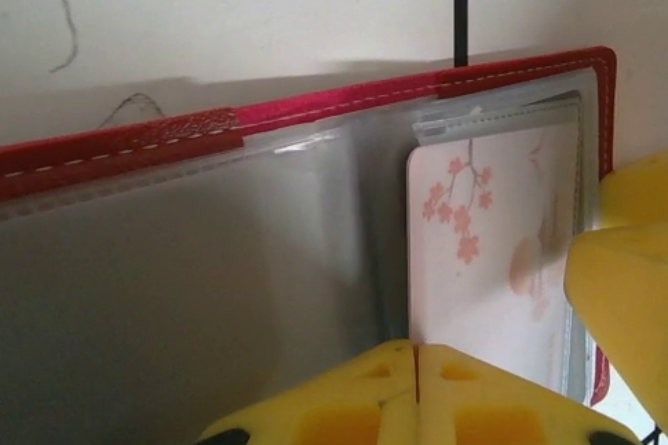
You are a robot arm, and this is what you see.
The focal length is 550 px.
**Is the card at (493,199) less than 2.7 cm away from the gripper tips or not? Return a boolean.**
false

